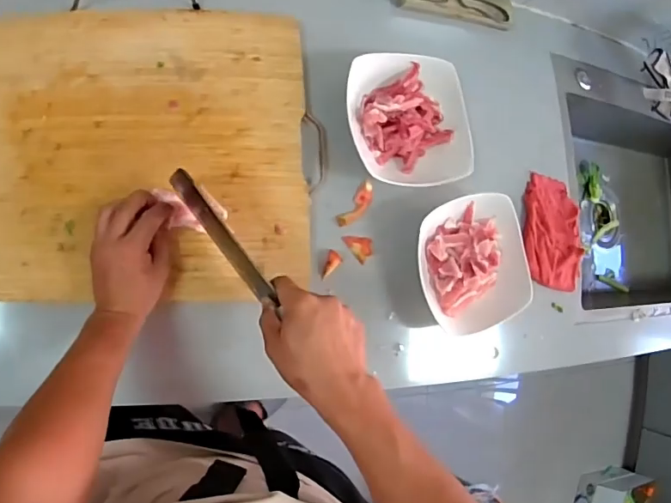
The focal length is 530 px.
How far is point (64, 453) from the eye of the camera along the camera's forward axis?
0.34 metres

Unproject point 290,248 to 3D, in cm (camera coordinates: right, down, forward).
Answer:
(-5.3, -0.3, 62.0)

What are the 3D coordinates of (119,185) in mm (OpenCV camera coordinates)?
(-238, -77, 552)

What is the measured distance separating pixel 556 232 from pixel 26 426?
0.74 metres

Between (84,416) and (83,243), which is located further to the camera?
(83,243)

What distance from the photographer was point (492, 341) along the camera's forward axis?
241.1cm

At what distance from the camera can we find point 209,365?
2.094 ft

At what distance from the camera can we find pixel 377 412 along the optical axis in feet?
1.41

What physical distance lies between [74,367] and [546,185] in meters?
0.70

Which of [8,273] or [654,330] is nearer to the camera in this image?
[8,273]

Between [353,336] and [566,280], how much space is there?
456 millimetres

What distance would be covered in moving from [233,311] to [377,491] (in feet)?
0.98

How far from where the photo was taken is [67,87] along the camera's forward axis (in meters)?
0.54

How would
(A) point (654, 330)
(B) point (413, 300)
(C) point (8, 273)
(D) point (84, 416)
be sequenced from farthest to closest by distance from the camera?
(A) point (654, 330)
(B) point (413, 300)
(C) point (8, 273)
(D) point (84, 416)

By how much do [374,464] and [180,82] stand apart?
462 millimetres

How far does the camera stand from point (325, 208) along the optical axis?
2.148ft

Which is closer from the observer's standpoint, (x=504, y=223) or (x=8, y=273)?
(x=8, y=273)

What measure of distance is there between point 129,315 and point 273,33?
1.274ft

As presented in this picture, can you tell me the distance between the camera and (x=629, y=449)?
184.6cm

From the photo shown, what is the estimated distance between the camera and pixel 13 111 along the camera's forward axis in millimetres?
514

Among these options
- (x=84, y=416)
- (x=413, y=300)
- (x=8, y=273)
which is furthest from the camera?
(x=413, y=300)

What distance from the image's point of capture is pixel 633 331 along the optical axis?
6.259 feet

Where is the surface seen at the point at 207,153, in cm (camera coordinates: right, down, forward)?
(-14.4, -11.4, 58.9)
